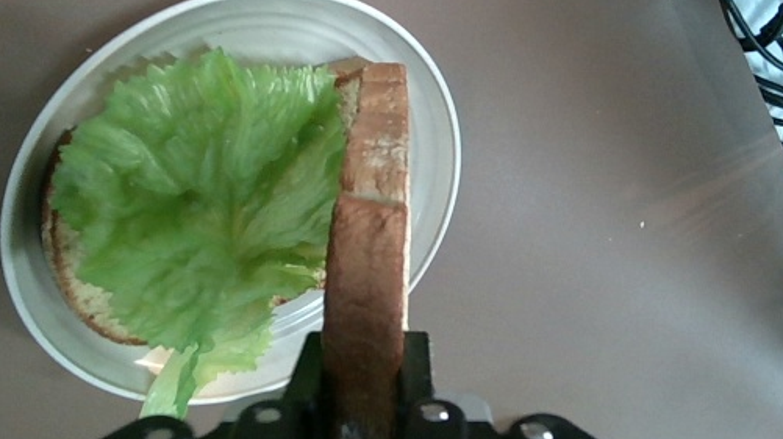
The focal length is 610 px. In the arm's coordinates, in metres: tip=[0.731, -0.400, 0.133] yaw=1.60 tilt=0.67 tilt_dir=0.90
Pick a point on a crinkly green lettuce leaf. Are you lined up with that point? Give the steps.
Crinkly green lettuce leaf: at (199, 186)
Spot straight below the gripper: (270, 228)
Gap right in the picture ≈ -0.018 m
Gap up in the picture ≈ 0.014 m
Picture right, in the arm's axes = (cos(yaw), sin(yaw)) = (cos(1.60), sin(1.60)) = (-0.029, 1.000)
Picture up, in the arm's axes = (-sin(yaw), cos(yaw)) = (-1.000, -0.029)
Move = gap right × picture right + gap up × picture up = -0.018 × (-0.029, 1.000) + 0.014 × (-1.000, -0.029) = (-0.013, -0.018) m
Goal = tip + move = (0.731, -0.400) + (-0.013, -0.018) = (0.718, -0.418) m
Length of the move = √((-0.013)² + (-0.018)²) = 0.022 m
Lined up (within 0.02 m)? 0.022 ≥ 0.02, so no
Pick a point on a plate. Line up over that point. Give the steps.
Plate: at (261, 22)
Spot straight below the gripper: (270, 228)
Gap right in the picture ≈ 0.024 m
Gap up in the picture ≈ 0.059 m
Picture right, in the arm's axes = (cos(yaw), sin(yaw)) = (cos(1.60), sin(1.60)) = (-0.029, 1.000)
Picture up, in the arm's axes = (-sin(yaw), cos(yaw)) = (-1.000, -0.029)
Move = gap right × picture right + gap up × picture up = 0.024 × (-0.029, 1.000) + 0.059 × (-1.000, -0.029) = (-0.060, 0.022) m
Goal = tip + move = (0.731, -0.400) + (-0.060, 0.022) = (0.671, -0.378) m
Length of the move = √((-0.060)² + 0.022²) = 0.064 m
Already lined up (within 0.02 m)? 0.064 ≥ 0.02, so no
